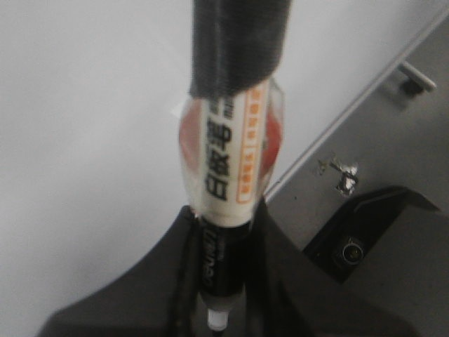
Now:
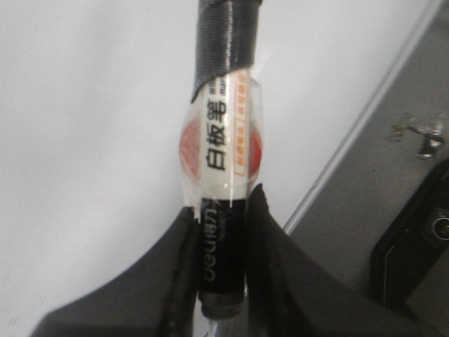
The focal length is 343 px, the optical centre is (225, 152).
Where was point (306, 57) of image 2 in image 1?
[307, 49]
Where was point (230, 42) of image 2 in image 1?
moved
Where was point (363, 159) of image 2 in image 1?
[288, 185]
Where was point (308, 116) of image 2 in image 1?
[293, 107]
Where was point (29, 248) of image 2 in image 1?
out of view
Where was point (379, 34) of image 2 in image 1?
[361, 51]
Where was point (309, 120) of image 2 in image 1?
[293, 111]
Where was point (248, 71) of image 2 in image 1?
moved
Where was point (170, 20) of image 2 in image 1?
out of view
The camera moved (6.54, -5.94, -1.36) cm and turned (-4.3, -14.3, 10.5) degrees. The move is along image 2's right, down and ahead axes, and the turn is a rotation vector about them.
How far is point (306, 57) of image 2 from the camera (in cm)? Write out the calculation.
In image 1: (307, 49)
Lens distortion: small
With the camera's turn undone = (307, 49) rotated by (4.3, 14.3, -10.5) degrees = (383, -14)
Parallax in x = 383 - 306 = 77 px
Pixels from centre = 383 - 225 = 158 px
Depth = (focal length × move right - pixels from centre × move ahead) / parallax = (343 × 6.54 - 158 × (-1.36)) / 77 = (2243.22 - (-214.88)) / 77 = 2458.1 / 77 = 31.9 cm
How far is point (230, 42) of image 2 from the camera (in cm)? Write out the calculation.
In image 1: it moved, so can't triangulate
Depth by eye ≈ 10.7 cm
